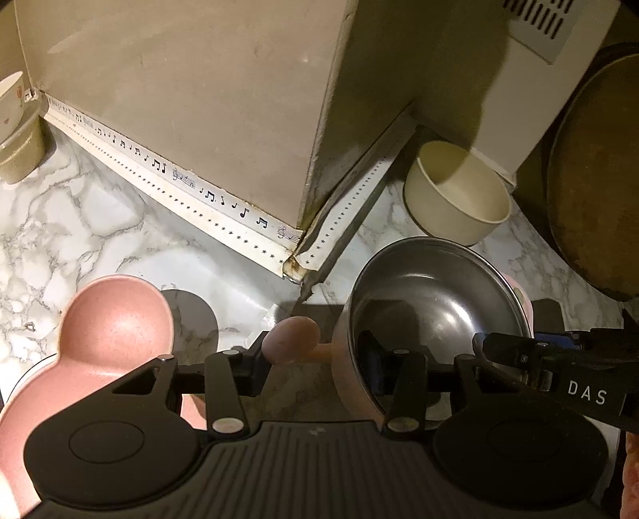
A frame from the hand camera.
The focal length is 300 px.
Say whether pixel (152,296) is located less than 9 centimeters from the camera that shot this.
nope
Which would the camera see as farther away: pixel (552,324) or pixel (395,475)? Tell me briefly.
Checking pixel (552,324) against pixel (395,475), the farther from the camera turns out to be pixel (552,324).
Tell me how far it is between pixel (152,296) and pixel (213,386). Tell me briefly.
distance from pixel (152,296) to pixel (213,386) is roughly 9.4 centimeters
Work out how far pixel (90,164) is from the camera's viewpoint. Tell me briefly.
The camera sees pixel (90,164) at a depth of 23.8 centimeters.
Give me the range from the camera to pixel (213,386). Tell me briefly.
Pixel (213,386) sits 7.7 centimeters from the camera.
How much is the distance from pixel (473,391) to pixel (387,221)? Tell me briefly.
A straight line from pixel (473,391) to pixel (387,221) would be 23.5 centimeters long.
